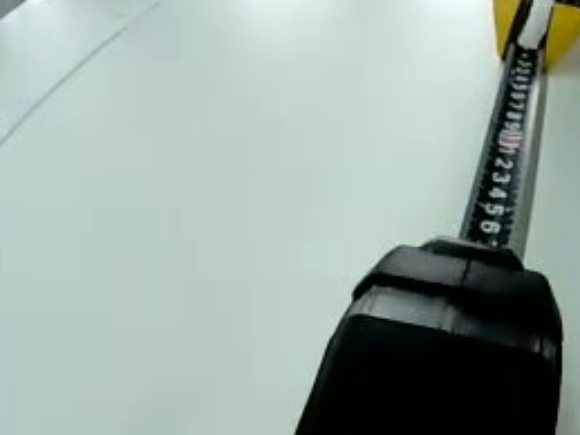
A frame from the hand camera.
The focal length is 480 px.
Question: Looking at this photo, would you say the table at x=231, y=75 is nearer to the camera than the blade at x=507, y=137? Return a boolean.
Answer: false

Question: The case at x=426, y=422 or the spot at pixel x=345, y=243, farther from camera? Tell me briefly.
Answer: Looks like the spot at pixel x=345, y=243.

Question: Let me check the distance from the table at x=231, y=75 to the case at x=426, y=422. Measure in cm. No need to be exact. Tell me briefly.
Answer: Somewhere around 31cm.

